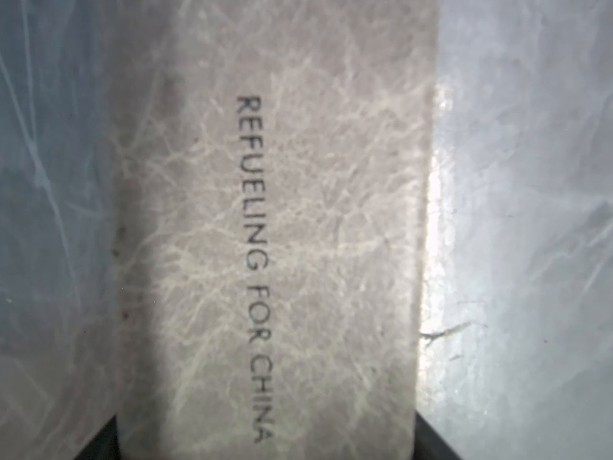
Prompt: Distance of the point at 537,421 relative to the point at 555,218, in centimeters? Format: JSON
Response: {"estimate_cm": 6.7}

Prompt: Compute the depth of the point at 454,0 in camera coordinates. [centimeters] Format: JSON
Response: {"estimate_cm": 9.6}

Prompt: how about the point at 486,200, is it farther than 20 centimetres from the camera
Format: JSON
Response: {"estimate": false}

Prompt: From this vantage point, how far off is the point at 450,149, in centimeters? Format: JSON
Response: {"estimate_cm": 10.1}

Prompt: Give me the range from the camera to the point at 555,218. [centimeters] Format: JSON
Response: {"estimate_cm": 10.8}

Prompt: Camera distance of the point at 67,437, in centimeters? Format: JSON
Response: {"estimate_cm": 9.7}

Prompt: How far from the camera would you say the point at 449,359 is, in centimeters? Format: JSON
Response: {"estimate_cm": 11.0}

